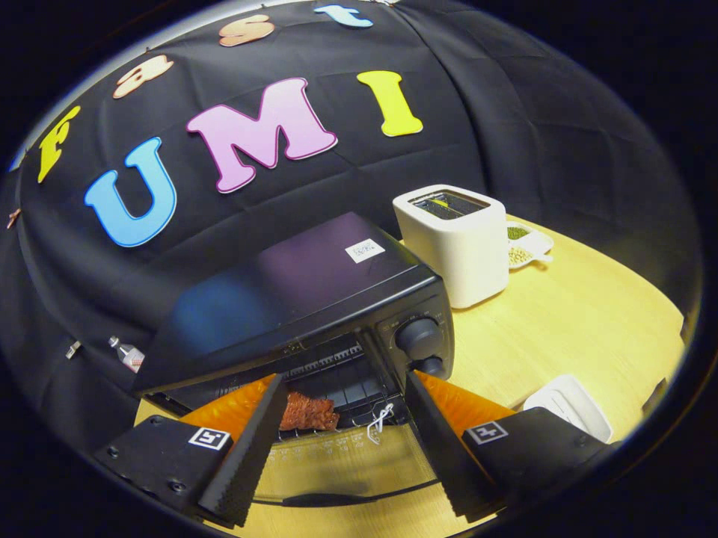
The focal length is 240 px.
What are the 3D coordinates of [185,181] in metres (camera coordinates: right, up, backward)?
(-0.466, 0.283, -0.507)

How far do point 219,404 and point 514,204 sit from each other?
107.8 centimetres

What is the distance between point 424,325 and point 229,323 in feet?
0.528

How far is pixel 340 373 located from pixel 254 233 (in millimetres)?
512

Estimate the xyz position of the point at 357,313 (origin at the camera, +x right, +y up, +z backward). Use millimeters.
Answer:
(-1, -32, -154)

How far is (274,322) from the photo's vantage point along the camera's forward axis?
170 millimetres

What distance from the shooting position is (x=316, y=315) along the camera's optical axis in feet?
0.535

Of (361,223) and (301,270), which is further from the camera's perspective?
(361,223)

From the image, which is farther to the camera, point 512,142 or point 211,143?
point 512,142

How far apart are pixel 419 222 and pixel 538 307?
23.8 cm

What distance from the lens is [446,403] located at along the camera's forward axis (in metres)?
0.095

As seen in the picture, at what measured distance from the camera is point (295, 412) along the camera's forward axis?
0.631 feet

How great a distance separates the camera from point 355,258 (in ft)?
0.719

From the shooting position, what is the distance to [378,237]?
245mm

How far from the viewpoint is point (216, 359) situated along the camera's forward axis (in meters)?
0.151

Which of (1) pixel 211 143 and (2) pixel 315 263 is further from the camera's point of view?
(1) pixel 211 143

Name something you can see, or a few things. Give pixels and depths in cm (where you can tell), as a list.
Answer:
- table (567, 320)
- white pop-up toaster (454, 243): 30.1 cm
- black toaster oven (313, 292): 19.1 cm
- small bottle (127, 353)
- string (378, 424)
- white divided dish (529, 245): 39.7 cm

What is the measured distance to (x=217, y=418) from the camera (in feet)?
0.246
